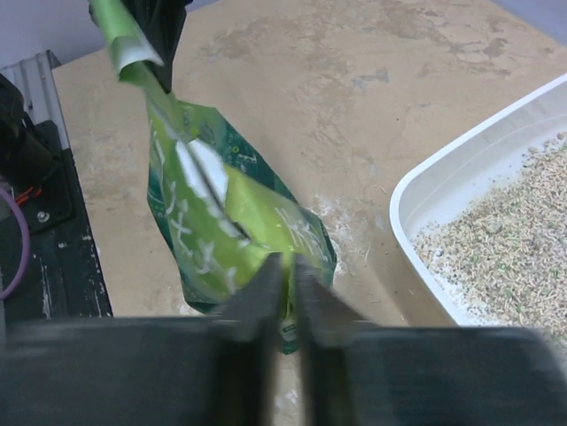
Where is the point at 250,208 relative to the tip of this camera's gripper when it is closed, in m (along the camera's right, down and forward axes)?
(-0.017, -0.023, 0.011)

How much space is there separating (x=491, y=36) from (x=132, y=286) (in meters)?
0.615

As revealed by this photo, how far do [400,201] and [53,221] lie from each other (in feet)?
1.382

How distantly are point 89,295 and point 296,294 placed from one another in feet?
1.244

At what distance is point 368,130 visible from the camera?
46.4 cm

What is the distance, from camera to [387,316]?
13.66 inches

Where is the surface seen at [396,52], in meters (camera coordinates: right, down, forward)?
(0.163, -0.254, 0.531)

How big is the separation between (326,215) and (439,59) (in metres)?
0.313

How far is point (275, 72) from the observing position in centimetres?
54.1

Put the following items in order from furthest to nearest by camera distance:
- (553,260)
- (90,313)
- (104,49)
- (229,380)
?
(104,49) > (90,313) > (553,260) > (229,380)

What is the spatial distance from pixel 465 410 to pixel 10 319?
1.614 ft

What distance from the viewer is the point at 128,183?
1.535 ft

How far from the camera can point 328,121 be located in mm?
480

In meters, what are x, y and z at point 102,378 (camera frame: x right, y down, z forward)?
(-0.017, 0.014, 0.031)

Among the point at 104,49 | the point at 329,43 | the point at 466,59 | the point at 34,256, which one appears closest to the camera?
the point at 34,256

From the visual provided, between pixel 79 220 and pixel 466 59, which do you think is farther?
pixel 466 59

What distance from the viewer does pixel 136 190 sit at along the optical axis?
46.0 cm

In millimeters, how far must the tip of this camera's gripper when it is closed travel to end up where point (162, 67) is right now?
158

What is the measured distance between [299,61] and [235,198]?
45.2cm

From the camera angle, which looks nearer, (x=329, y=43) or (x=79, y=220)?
(x=79, y=220)

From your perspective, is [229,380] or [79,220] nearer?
[229,380]

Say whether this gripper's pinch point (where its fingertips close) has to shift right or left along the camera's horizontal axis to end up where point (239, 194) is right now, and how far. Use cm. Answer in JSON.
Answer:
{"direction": "left", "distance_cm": 2.2}

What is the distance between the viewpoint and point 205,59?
57.7 cm

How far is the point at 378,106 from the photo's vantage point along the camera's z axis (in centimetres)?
48.2

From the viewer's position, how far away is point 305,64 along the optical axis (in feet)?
1.779

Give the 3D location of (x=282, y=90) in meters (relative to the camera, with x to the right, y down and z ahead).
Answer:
(-0.013, -0.191, 0.520)

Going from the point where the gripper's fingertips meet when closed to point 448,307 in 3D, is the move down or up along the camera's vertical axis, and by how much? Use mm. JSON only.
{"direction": "down", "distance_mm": 51}
